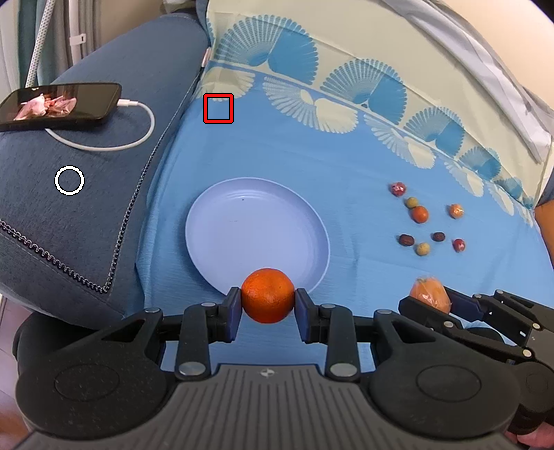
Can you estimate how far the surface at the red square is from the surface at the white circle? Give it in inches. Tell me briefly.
About 16.1 in.

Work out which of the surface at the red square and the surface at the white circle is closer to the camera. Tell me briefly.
The surface at the white circle.

